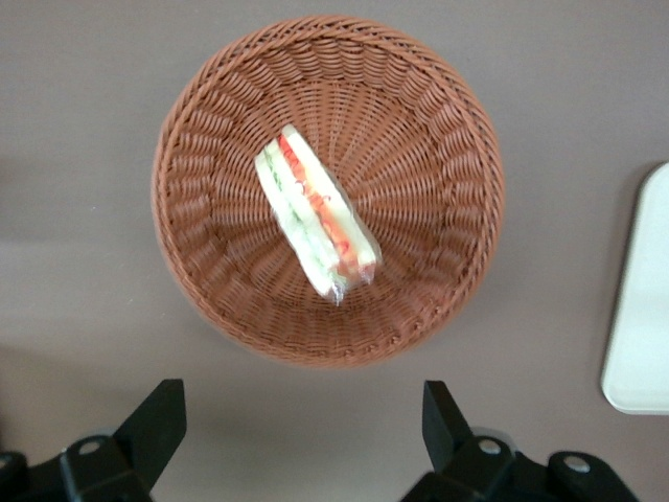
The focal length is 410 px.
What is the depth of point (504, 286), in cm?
41.1
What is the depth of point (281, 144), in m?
0.34
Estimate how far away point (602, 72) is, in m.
0.36
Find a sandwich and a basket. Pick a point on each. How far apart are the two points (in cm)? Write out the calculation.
Sandwich: at (317, 214), depth ≈ 29.7 cm
Basket: at (209, 136), depth ≈ 35.2 cm
Gap in the image plane ≈ 12.2 cm
Depth gap = 35.2 - 29.7 = 5.5 cm
Total distance = √(gap in the image plane² + depth gap²) = √(12.2² + 5.5²) = 13.4 cm
